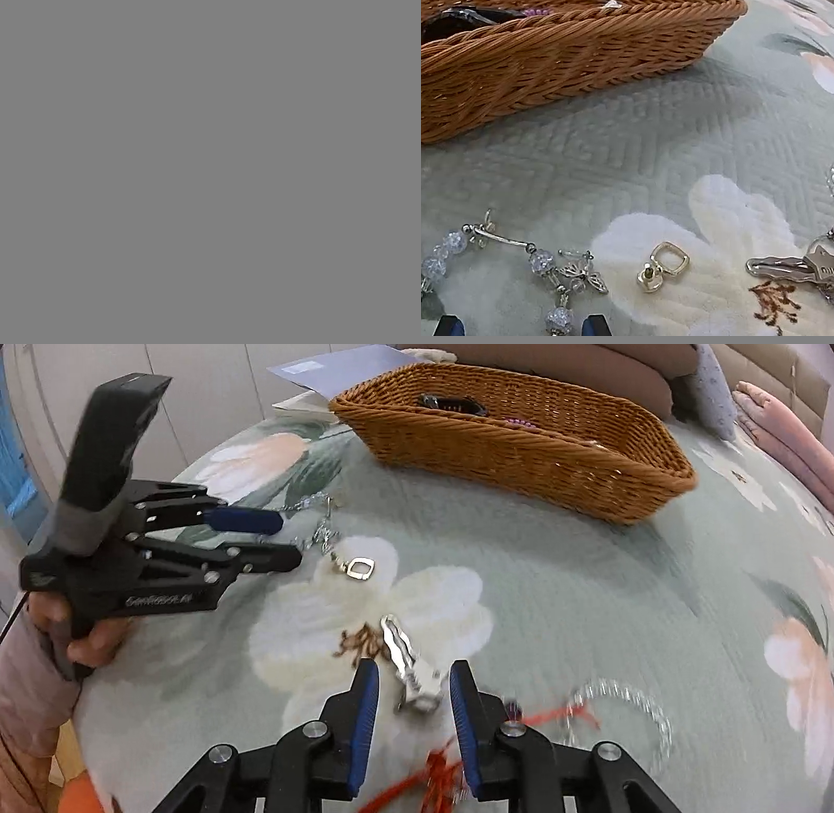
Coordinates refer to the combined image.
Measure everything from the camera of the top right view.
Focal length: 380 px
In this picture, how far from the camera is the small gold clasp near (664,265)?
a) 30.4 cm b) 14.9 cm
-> b
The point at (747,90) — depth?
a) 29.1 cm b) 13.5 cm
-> a
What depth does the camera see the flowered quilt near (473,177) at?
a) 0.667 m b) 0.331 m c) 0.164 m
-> c
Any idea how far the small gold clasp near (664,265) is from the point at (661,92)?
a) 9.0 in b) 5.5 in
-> b
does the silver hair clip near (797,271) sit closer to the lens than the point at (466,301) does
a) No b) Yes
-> a
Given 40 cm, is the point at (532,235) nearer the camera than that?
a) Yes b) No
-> a
